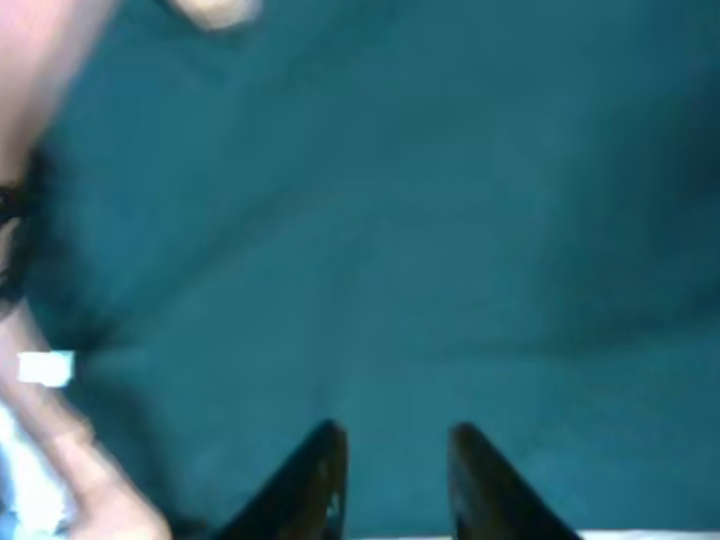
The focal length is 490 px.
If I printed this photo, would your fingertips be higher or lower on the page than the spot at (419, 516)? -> higher
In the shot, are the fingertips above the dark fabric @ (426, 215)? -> no
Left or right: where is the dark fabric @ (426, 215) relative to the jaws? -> right
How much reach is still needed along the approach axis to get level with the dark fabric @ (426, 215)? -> 16.2 centimetres
